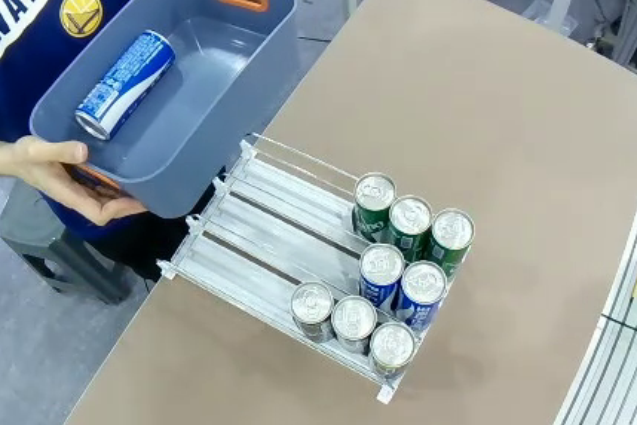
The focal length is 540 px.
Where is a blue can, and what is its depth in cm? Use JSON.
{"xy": [420, 296], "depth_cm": 58.0}
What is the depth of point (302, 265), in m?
0.760
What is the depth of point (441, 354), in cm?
69.5
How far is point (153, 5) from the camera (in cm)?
57.1
